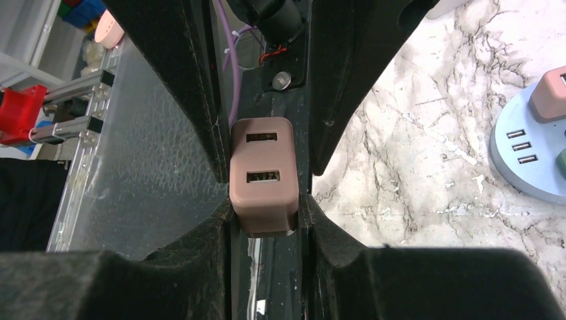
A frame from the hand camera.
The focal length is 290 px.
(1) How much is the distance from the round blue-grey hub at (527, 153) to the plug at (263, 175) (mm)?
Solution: The real-world distance between the round blue-grey hub at (527, 153) and the plug at (263, 175) is approximately 249 millimeters.
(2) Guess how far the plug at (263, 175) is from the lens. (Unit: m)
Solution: In this image, the depth of the plug at (263, 175) is roughly 0.111 meters.
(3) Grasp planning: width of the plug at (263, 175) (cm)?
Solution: The true width of the plug at (263, 175) is 2.5 centimeters.
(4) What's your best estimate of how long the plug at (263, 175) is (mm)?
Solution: Along its longest axis, the plug at (263, 175) measures 49 millimeters.
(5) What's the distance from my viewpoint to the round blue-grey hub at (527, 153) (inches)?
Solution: From the viewpoint of this photo, the round blue-grey hub at (527, 153) is 9.5 inches away.
